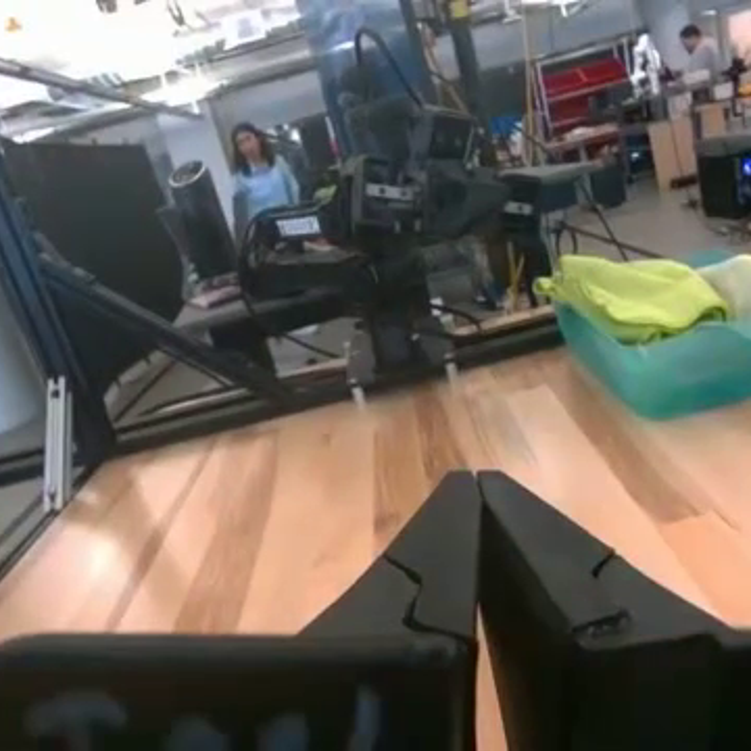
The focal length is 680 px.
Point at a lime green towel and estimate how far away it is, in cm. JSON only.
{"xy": [647, 299], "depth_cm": 62.8}
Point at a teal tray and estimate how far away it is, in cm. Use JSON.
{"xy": [718, 366], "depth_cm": 51.9}
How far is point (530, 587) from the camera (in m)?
0.071
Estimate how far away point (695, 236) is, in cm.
431.0
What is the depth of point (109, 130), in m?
4.170
